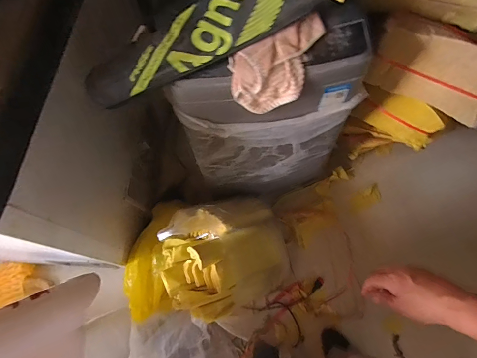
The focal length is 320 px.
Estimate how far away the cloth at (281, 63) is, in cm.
70.9
